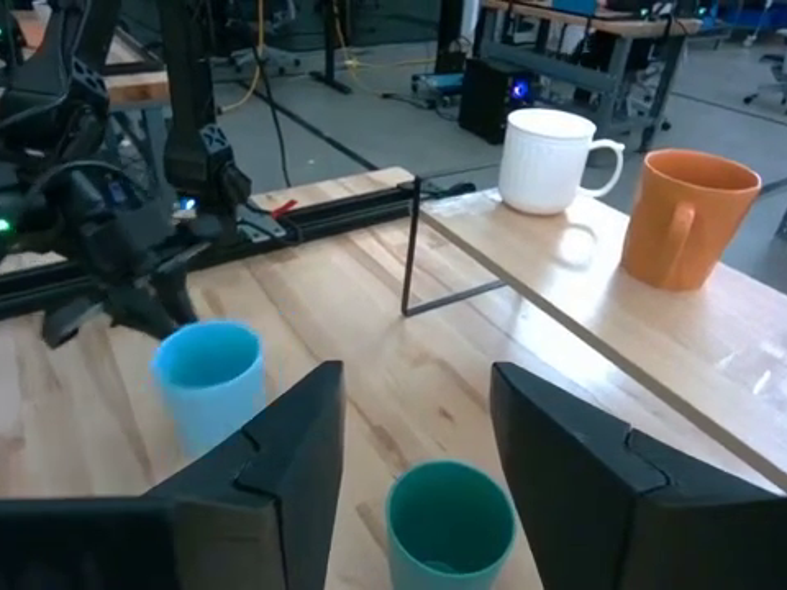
in-plane offset from the gripper axis to the green cup at pixel (451, 513) (millimeters):
37 right / 209 down
sideways move to the orange mug at pixel (699, 189) (millimeters):
225 right
end effector approach offset of the orange mug at pixel (699, 189) (millimeters):
298
the green cup at pixel (451, 513) forward separation from fingertips along the tool axis (millimeters):
187
